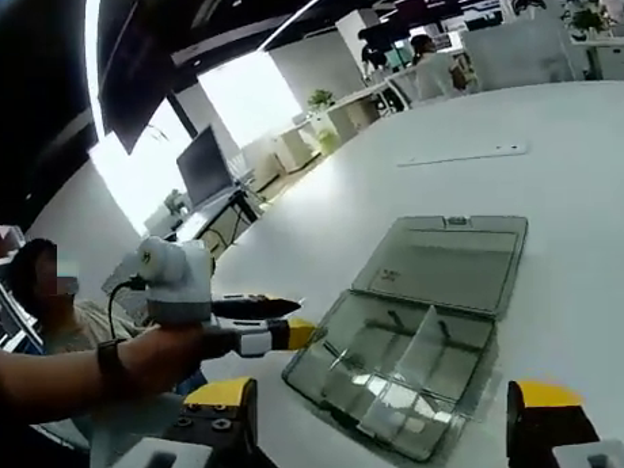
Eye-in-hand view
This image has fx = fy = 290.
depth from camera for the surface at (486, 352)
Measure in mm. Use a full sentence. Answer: The surface at (486, 352) sits 154 millimeters from the camera.
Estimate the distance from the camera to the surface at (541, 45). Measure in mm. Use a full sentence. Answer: The camera depth at the surface at (541, 45) is 647 millimeters.
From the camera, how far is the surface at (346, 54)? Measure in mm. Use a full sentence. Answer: The depth of the surface at (346, 54) is 5504 millimeters.
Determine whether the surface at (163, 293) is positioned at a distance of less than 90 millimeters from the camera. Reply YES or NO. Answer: NO
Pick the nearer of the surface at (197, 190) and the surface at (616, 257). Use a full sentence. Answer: Of the surface at (197, 190) and the surface at (616, 257), the lower depth value goes to the surface at (616, 257).
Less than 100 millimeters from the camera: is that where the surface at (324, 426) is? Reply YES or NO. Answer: NO
